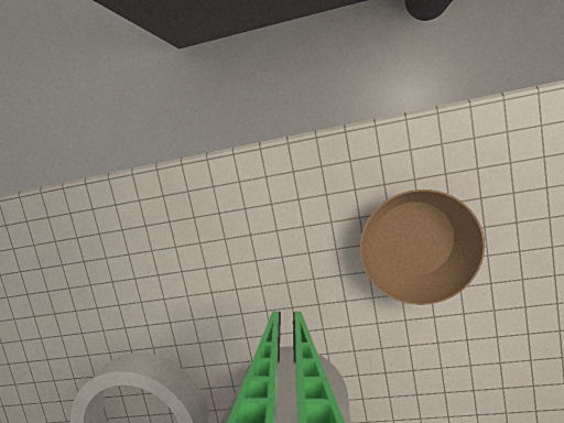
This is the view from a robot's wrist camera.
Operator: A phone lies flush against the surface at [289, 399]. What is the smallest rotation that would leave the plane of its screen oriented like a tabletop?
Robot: 88°
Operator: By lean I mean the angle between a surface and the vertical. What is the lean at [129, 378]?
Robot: 89°
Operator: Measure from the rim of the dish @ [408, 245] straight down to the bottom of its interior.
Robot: 0.8 inches
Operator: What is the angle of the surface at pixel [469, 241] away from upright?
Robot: 25°
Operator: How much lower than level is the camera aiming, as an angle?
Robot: 77°
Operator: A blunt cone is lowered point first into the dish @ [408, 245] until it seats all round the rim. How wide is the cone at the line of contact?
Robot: 2.6 inches
